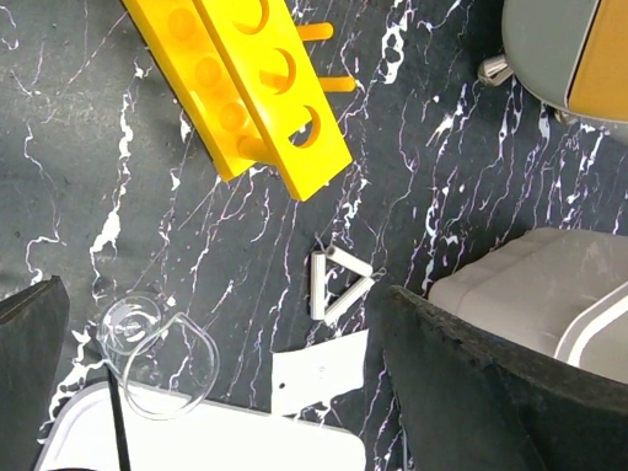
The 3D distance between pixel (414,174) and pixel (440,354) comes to 36.5 cm.
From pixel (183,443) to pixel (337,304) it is 15.9 cm.
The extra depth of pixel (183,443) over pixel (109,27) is 8.9 cm.
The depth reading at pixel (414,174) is 46.4 cm.
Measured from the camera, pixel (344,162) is 29.5 cm away.
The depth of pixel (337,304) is 43.8 cm.
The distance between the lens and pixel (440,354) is 11.1 cm.
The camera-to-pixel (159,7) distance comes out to 28.6 cm.
